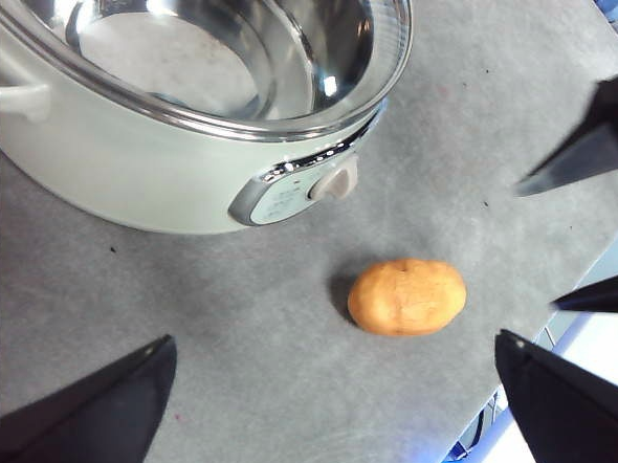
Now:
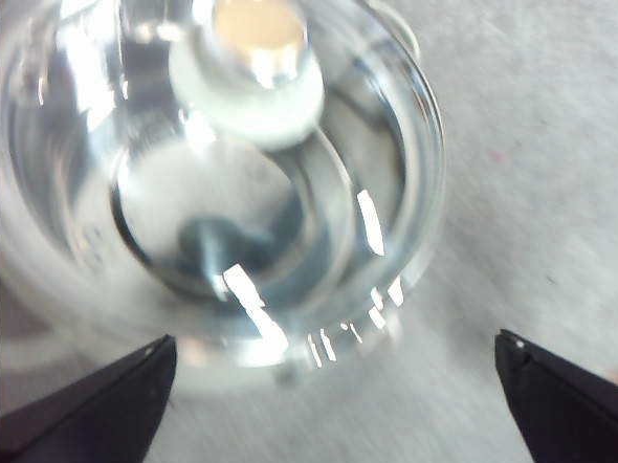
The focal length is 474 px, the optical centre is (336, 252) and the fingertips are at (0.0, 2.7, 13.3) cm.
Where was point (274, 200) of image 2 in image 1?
[235, 90]
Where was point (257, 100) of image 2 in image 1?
out of view
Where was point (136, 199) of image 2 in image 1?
[96, 44]
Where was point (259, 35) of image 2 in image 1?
out of view
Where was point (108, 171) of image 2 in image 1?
[69, 8]
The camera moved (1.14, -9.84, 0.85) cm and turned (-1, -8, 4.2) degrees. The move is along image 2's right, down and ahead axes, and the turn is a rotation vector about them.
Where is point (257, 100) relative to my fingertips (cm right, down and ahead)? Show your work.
Same point in image 1: out of view, so can't triangulate
Depth ≈ 20.2 cm
Right of the camera = (x − centre x) × depth / focal length = (257 − 336) × 20.2 / 474 = -3.4 cm
Down from the camera = (y − centre y) × depth / focal length = (100 − 252) × 20.2 / 474 = -6.5 cm
Offset = (right, down, depth) − fingertips = (-3.4, -6.5, 20.2) − (0.0, 2.7, 13.3) = (-3.4, -9.2, 6.9) cm
Would closing now pinch that exact spot? no
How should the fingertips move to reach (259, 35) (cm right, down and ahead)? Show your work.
Same point in image 1: out of view, so can't triangulate
Depth ≈ 19.7 cm
Right of the camera = (x − centre x) × depth / focal length = (259 − 336) × 19.7 / 474 = -3.2 cm
Down from the camera = (y − centre y) × depth / focal length = (35 − 252) × 19.7 / 474 = -9.0 cm
Offset = (right, down, depth) − fingertips = (-3.2, -9.0, 19.7) − (0.0, 2.7, 13.3) = (-3.2, -11.7, 6.4) cm
Would closing now pinch that exact spot? no
